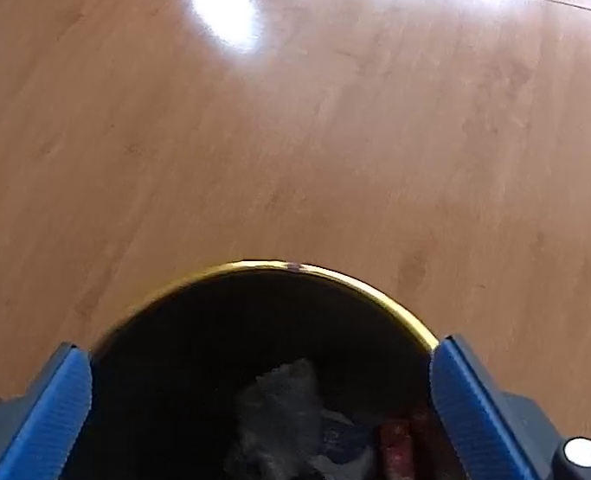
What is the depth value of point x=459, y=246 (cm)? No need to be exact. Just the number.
54
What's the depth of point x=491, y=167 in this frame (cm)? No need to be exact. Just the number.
57
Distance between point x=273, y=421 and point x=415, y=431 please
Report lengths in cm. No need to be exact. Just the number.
12
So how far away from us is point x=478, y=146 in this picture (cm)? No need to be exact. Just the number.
58
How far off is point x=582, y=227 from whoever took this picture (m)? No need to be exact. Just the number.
0.52
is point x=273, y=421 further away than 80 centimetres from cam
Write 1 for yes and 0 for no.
0
